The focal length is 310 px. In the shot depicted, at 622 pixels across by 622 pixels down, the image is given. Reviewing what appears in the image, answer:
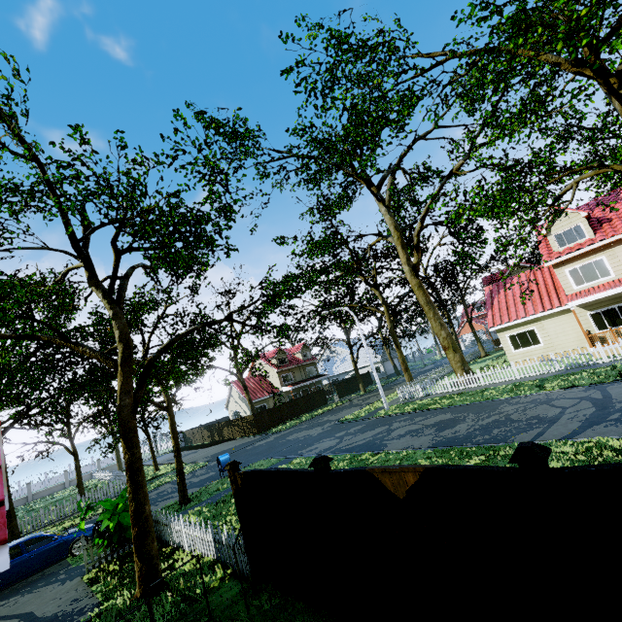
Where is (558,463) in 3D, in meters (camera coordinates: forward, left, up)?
(7.84, -6.24, -3.84)

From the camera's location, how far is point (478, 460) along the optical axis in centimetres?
962

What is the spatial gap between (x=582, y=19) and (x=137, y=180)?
9.86 m

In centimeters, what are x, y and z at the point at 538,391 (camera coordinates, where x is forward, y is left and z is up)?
(1577, -1156, -407)

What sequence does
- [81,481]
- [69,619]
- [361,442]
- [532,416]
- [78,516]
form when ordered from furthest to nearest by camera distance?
1. [81,481]
2. [78,516]
3. [361,442]
4. [532,416]
5. [69,619]

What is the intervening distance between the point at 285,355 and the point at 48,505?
29.1m

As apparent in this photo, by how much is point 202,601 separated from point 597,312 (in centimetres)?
2458

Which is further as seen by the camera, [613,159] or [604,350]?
[604,350]

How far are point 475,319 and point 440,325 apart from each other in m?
58.3

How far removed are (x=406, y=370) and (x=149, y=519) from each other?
28572 mm

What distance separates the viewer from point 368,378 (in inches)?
1948

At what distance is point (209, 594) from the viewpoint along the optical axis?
685 centimetres

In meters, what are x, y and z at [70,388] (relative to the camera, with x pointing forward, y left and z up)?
(14.05, 10.86, -3.49)

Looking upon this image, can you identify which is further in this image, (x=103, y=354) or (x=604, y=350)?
(x=604, y=350)

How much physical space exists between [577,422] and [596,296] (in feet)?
37.3

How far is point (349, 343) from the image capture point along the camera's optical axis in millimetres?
43156

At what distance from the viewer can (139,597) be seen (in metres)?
7.16

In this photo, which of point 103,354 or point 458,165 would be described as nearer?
point 103,354

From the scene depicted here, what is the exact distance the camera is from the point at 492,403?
16172 millimetres

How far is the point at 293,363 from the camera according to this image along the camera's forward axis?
46375mm

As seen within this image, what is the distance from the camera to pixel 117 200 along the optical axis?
8.23 m

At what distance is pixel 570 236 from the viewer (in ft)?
65.7

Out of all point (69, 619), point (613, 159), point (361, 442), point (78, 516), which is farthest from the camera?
point (78, 516)
